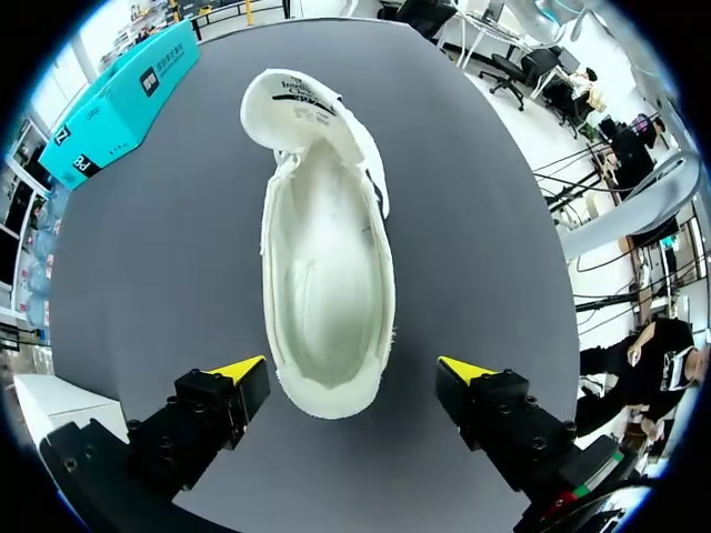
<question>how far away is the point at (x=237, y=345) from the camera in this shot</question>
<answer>Around 7.6 inches.</answer>
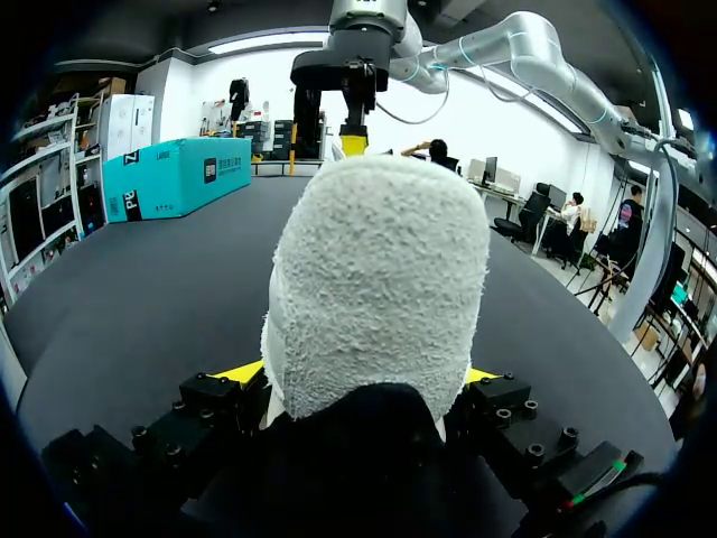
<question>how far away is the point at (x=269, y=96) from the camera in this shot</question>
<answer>Around 92.5 inches.</answer>
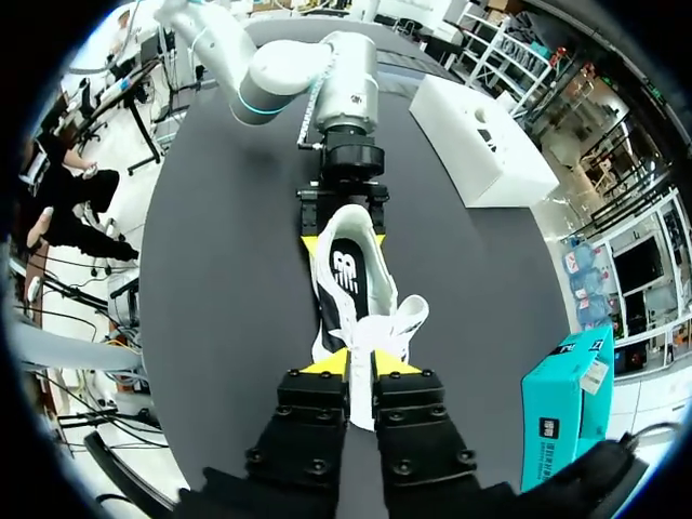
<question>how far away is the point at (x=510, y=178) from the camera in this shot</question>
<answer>Around 13.9 inches.</answer>
